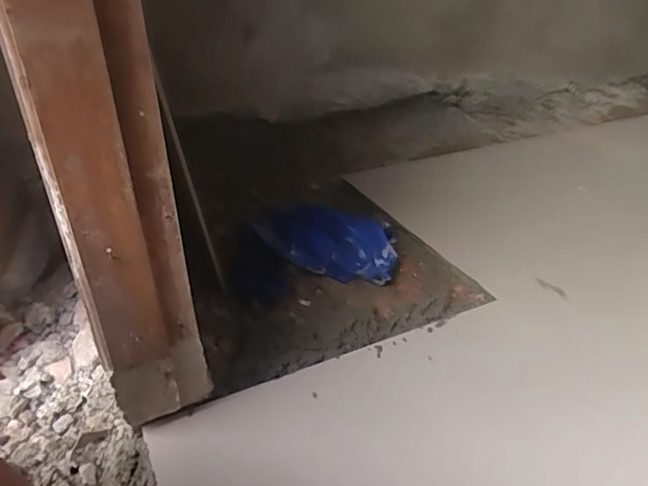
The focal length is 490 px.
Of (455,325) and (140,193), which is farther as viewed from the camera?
(455,325)

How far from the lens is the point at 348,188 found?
127.5 centimetres

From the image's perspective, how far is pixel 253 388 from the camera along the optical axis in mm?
666

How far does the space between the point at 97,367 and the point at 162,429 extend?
153 mm

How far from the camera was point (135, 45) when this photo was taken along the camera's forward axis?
42.4cm

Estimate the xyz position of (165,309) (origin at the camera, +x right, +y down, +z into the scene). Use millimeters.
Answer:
(-178, 74, 552)

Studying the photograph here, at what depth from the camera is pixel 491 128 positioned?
159.0 cm

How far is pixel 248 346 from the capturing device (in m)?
0.783

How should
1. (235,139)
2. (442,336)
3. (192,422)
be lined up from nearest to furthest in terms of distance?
(192,422)
(442,336)
(235,139)

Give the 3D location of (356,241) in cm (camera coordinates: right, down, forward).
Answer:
(6.3, -0.2, 94.2)

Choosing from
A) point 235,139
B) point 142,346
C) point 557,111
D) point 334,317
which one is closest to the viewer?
point 142,346

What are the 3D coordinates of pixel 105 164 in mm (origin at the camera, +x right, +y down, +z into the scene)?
(-198, -71, 448)

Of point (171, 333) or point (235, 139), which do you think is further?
point (235, 139)

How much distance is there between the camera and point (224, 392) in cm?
66.8

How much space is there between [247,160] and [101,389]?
0.782m

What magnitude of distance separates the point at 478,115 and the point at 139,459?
151.3cm

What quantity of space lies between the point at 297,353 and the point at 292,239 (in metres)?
0.247

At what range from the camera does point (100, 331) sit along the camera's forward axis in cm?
52.4

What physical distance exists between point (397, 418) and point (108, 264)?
0.418 meters

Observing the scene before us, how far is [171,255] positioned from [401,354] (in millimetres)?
378

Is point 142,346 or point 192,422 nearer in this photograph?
point 142,346

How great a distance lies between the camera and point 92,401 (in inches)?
26.11

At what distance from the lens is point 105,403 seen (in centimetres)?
66.8
